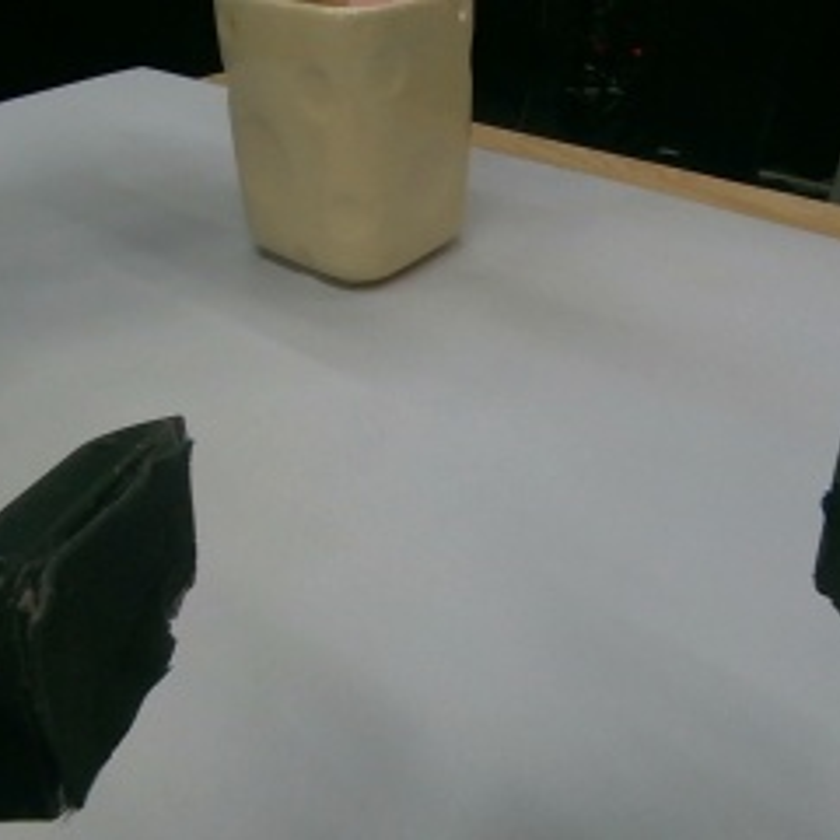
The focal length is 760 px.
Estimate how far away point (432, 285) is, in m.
0.335
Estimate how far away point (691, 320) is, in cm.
31.1
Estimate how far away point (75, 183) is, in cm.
43.0
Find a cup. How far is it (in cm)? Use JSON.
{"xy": [348, 145], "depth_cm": 28.7}
